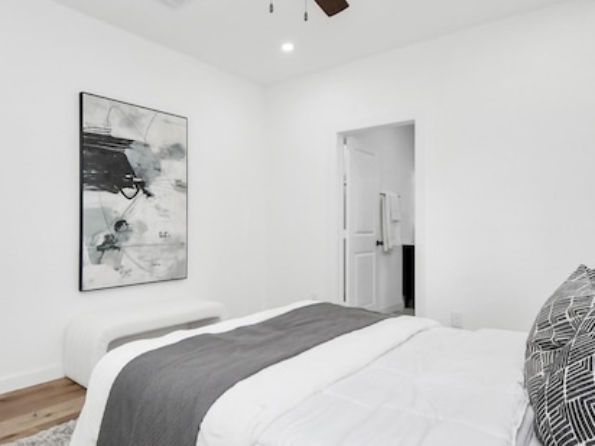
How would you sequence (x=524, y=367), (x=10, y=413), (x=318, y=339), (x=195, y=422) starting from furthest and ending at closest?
(x=10, y=413), (x=318, y=339), (x=524, y=367), (x=195, y=422)

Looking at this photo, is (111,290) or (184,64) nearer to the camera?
(111,290)

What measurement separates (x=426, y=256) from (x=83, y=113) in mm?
3011

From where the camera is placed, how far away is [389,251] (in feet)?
17.5

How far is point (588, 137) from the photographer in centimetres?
309

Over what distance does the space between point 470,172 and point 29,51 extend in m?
3.44

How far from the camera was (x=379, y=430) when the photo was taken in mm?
1094

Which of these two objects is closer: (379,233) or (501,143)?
(501,143)

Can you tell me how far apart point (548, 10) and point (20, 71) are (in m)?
3.77

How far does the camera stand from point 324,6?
2364 millimetres

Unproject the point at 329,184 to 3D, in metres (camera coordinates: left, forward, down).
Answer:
(-0.31, 4.21, -0.39)

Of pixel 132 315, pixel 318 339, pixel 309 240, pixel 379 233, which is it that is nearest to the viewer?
pixel 318 339

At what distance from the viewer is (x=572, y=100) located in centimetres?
314

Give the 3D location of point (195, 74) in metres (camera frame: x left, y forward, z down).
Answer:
(0.99, 3.90, -1.44)

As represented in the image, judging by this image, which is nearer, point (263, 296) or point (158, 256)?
point (158, 256)

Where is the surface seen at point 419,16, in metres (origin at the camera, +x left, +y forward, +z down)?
(-0.92, 3.27, -1.58)

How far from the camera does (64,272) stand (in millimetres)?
2862

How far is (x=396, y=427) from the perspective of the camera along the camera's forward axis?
111 centimetres

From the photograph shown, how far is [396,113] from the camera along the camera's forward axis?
12.6 feet

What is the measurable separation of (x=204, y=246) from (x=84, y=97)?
1698 millimetres

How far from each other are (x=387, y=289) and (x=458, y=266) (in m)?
1.83

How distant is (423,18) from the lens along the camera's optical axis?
130 inches

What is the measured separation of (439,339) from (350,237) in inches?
93.7
